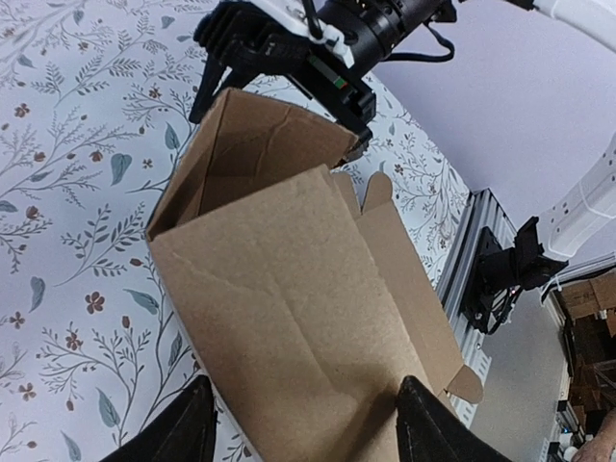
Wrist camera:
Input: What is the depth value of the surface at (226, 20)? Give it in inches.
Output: 4.5 in
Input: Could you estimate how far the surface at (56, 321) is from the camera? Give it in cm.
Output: 19.2 cm
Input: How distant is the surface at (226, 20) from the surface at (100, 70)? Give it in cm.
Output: 25.9 cm
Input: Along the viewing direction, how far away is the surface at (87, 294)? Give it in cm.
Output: 21.3 cm
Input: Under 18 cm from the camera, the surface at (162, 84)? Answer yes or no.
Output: No
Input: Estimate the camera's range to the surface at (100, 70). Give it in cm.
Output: 27.6 cm
